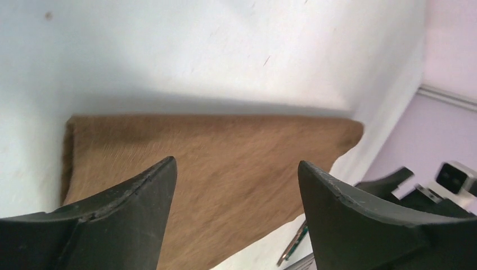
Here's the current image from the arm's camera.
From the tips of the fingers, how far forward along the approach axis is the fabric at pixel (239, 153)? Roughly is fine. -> 0.07 meters.
